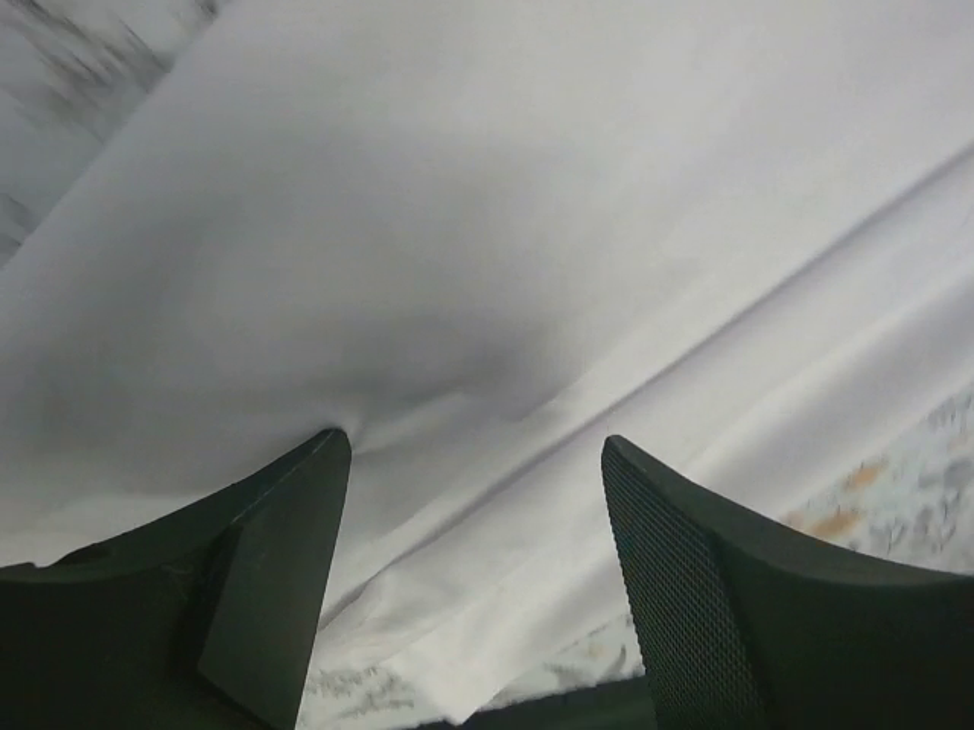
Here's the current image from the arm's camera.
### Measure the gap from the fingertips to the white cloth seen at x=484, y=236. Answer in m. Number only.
0.052

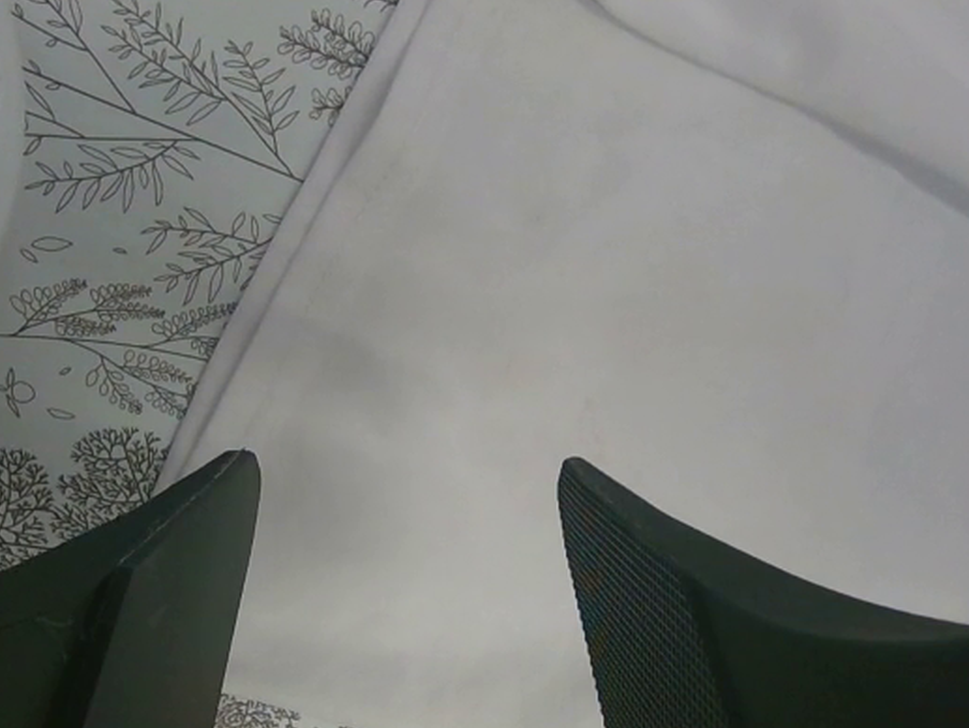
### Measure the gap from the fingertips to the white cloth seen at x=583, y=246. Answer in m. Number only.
0.098

